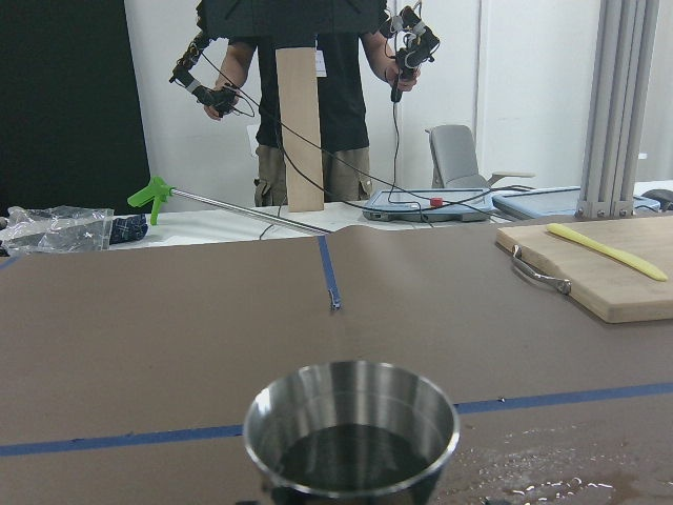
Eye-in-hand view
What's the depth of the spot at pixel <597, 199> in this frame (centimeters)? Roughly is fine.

66 cm.

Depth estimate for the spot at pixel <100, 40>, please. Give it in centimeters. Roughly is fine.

215 cm.

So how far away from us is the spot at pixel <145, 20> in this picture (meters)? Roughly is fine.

2.21 m.

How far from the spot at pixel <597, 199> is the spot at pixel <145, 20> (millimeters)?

2204 mm.

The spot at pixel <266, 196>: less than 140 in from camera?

Yep.

